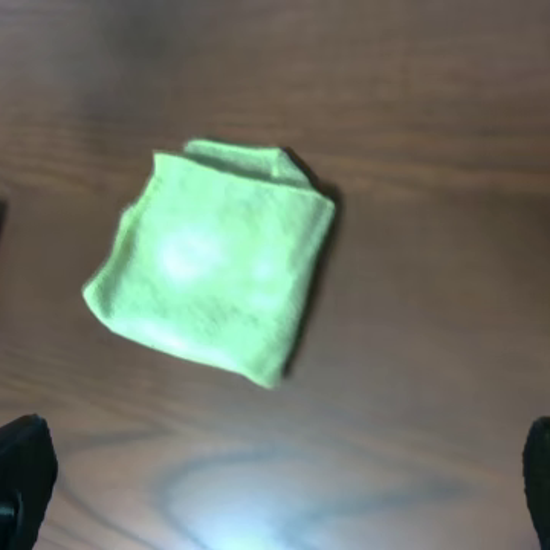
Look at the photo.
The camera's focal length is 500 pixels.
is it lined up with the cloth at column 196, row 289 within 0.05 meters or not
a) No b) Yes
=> a
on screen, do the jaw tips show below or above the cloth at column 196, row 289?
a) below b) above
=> a
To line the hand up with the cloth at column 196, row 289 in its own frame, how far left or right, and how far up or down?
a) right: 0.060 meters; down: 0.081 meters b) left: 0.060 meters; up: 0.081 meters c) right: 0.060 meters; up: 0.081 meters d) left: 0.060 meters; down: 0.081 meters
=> d
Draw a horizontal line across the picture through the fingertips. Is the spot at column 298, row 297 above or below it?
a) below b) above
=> b
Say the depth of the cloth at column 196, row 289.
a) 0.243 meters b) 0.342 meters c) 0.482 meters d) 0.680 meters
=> b
